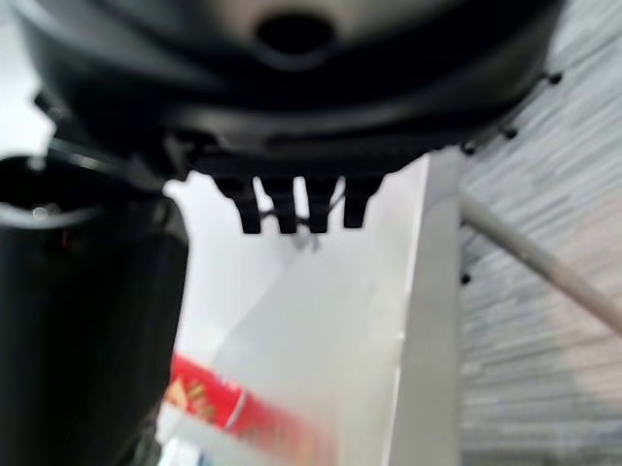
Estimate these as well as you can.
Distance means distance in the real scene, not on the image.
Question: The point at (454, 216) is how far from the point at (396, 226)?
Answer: Roughly 6.5 cm in a straight line.

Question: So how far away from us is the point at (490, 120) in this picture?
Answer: Estimated at 6.3 cm.

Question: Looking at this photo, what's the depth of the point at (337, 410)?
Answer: Around 22.9 cm.

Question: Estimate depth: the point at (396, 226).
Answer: Estimated at 31.1 cm.

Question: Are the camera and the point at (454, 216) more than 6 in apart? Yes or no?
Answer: yes

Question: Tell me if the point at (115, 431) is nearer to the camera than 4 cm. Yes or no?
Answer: no

